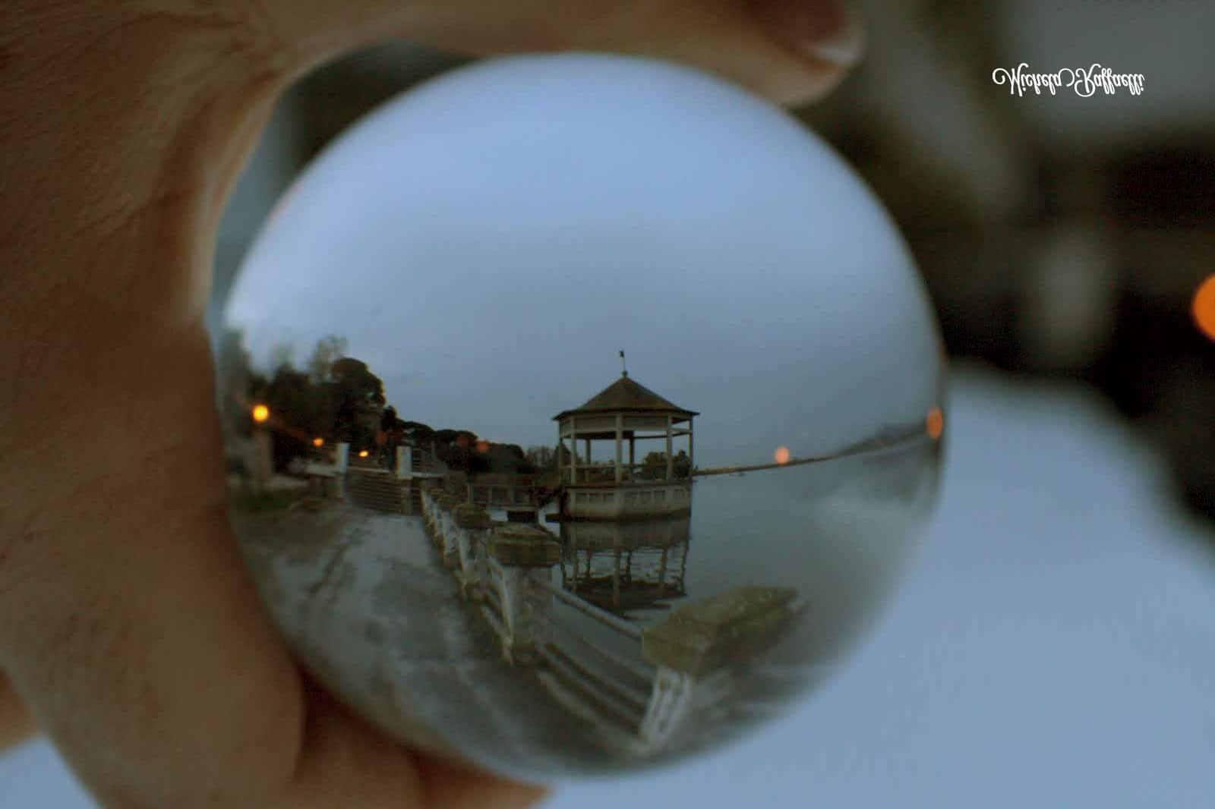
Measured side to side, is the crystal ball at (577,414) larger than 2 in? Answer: yep
